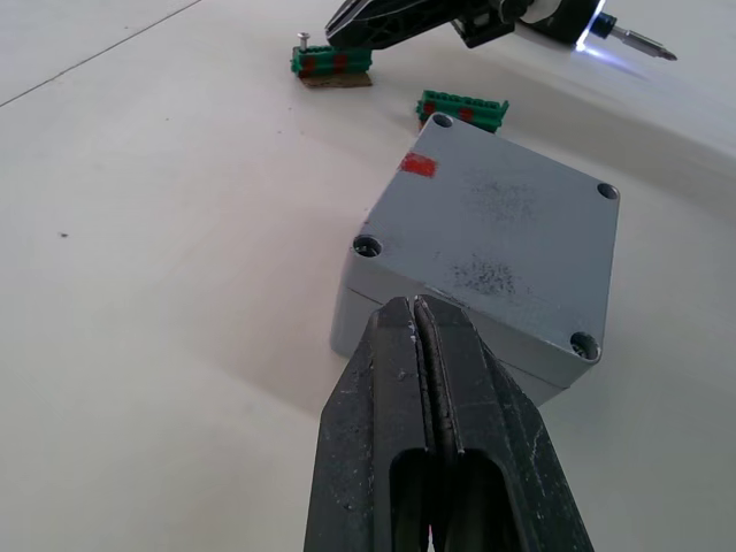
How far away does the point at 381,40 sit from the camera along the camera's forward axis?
0.778ft

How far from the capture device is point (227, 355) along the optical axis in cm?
14.5

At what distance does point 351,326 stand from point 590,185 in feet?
0.302

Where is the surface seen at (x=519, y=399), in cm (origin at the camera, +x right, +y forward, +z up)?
(2.2, 6.7, -1.8)

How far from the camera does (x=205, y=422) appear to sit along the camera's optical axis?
0.431 feet

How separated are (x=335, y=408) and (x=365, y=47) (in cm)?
22.3

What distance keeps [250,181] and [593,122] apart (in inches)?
8.19

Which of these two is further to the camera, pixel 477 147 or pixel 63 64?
pixel 63 64

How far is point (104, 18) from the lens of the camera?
9.59 inches

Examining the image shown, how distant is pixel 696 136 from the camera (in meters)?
0.284

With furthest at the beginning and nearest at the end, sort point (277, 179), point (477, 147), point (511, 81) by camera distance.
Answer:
1. point (511, 81)
2. point (277, 179)
3. point (477, 147)

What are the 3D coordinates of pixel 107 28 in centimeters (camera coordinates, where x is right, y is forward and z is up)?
(-13.9, 23.9, 13.1)

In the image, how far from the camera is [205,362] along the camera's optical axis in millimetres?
142

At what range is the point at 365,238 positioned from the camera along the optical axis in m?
0.120

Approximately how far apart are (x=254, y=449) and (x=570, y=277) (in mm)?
101

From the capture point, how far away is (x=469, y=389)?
6.5cm

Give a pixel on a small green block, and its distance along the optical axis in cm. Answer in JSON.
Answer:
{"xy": [334, 62], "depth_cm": 23.9}

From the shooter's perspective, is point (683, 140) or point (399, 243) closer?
point (399, 243)
